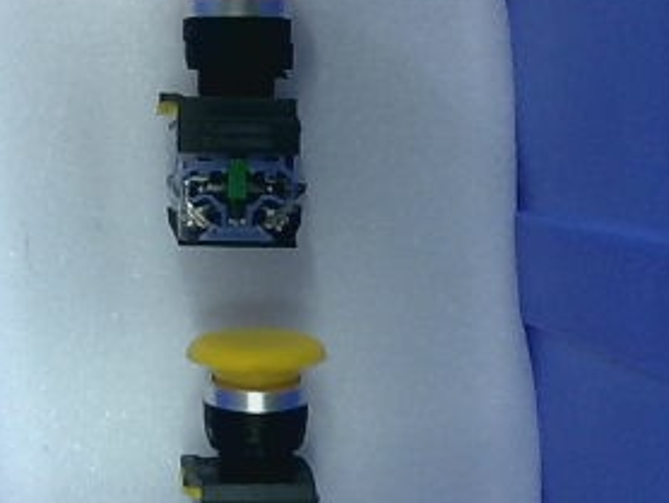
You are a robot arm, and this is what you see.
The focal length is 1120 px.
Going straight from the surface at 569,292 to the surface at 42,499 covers 162 millimeters.
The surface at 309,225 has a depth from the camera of 329 millimeters.
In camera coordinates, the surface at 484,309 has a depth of 338 millimeters.
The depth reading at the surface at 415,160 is 332 millimeters.
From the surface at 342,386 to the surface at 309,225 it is 49 millimeters.
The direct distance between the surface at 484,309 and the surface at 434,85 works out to 67 millimeters.
